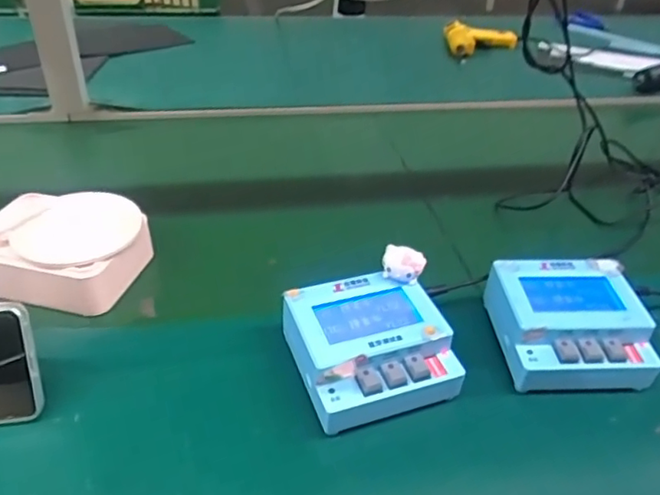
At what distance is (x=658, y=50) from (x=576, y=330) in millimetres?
904

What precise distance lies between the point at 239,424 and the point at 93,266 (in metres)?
0.178

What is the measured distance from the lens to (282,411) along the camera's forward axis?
0.392 meters

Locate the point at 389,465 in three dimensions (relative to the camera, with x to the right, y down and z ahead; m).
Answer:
(0.038, 0.139, 0.368)

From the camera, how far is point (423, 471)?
14.29 inches

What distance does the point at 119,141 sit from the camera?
0.781 meters

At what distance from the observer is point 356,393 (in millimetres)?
375

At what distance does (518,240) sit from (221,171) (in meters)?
0.415

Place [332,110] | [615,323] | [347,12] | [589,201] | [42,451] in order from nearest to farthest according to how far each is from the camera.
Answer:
[42,451] → [615,323] → [589,201] → [332,110] → [347,12]

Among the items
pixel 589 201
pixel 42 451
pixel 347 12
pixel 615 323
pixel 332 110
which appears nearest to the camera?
pixel 42 451

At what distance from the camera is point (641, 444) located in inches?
15.36

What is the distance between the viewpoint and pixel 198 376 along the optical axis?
0.412 metres

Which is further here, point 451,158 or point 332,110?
point 332,110

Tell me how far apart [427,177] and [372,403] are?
1.189ft

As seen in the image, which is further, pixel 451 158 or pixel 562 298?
pixel 451 158

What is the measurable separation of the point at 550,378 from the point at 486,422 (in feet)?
0.197

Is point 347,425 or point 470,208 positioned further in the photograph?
point 470,208

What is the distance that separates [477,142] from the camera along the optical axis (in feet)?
2.129

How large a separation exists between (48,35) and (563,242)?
0.644m

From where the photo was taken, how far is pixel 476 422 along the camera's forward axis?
0.387 meters

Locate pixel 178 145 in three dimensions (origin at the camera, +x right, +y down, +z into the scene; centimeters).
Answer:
(-20.8, -14.0, 80.1)

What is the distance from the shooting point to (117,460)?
36.4cm

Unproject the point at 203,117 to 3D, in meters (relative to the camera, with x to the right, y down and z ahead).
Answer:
(-0.172, -0.177, 0.795)
